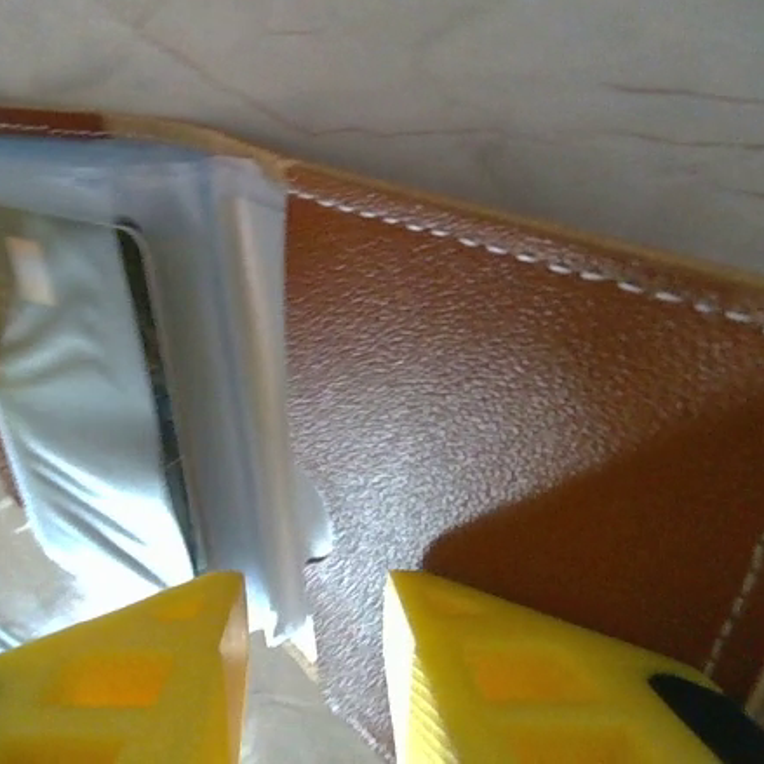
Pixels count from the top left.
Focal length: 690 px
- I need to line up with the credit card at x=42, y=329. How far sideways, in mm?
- About 47 mm left, I think.
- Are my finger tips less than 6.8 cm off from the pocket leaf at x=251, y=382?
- Yes
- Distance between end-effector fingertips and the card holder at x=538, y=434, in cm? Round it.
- It's 4 cm.
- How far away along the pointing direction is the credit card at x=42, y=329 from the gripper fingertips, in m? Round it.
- 0.04 m along the approach axis.
